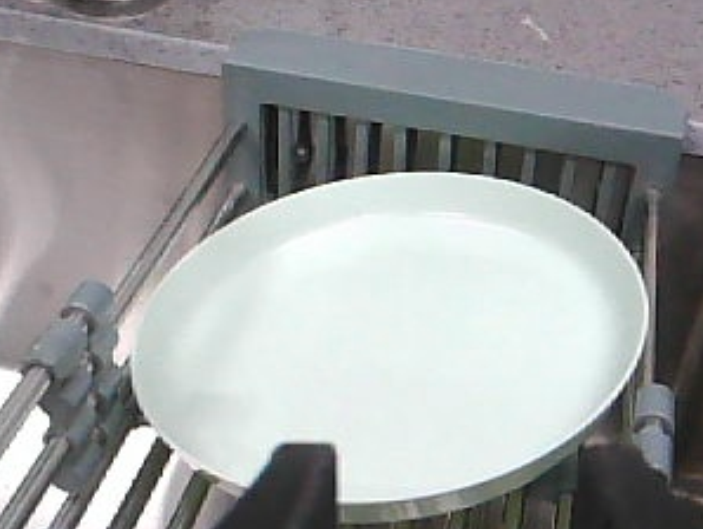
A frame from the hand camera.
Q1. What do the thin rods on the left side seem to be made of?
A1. They seem to be made of shiny metal.

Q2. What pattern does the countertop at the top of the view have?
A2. Small speckles

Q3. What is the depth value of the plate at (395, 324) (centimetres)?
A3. 44.2 centimeters.

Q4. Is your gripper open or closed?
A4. My gripper is open, with a gap between its two dark fingers.

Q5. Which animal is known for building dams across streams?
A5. The beaver

